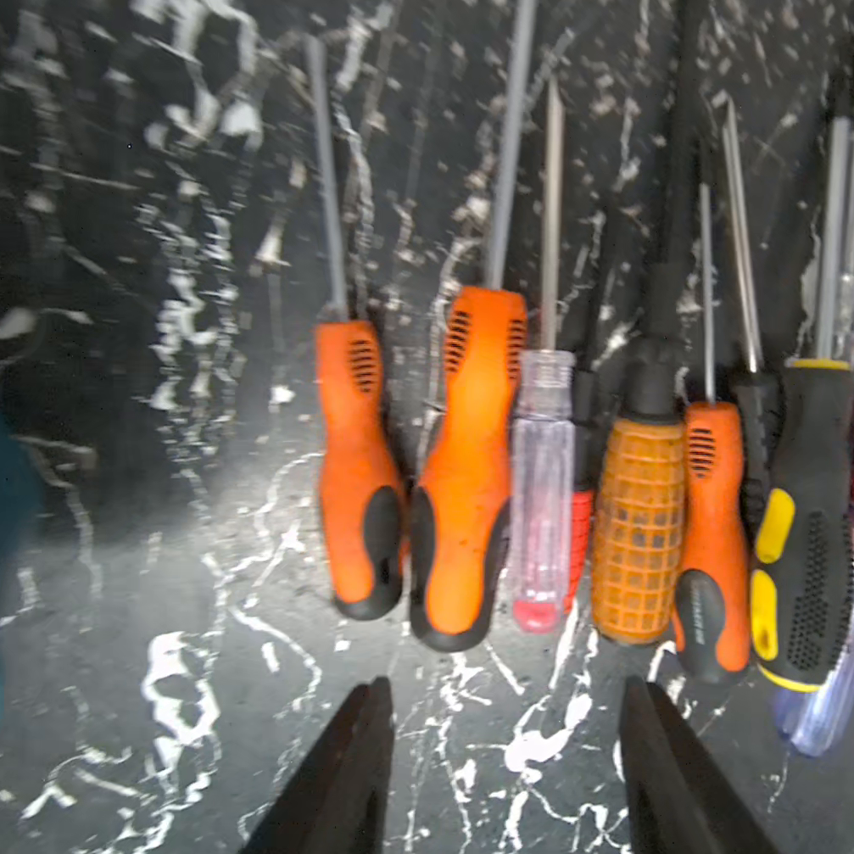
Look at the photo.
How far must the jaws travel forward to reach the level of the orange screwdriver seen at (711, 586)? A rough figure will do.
0.06 meters.
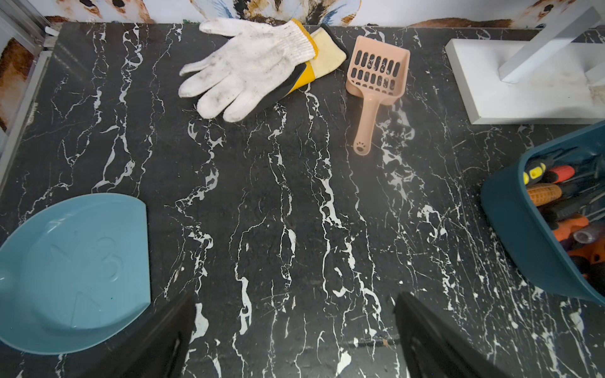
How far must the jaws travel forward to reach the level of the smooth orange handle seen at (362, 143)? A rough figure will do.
0.22 meters.
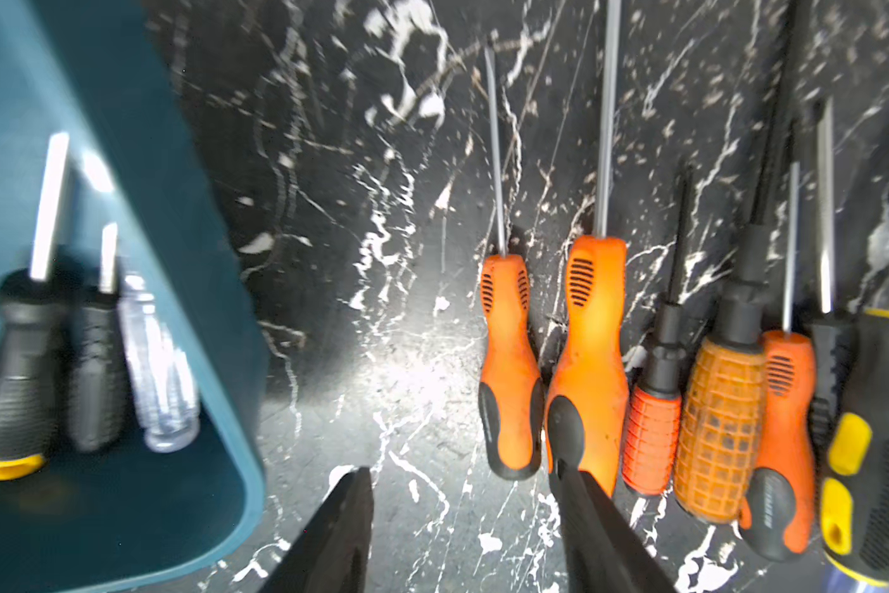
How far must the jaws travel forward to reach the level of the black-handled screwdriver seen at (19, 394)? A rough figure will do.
0.05 meters.
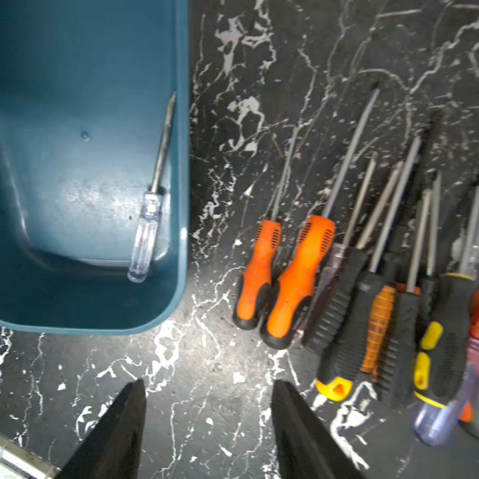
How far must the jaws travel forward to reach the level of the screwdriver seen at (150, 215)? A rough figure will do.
0.14 meters.
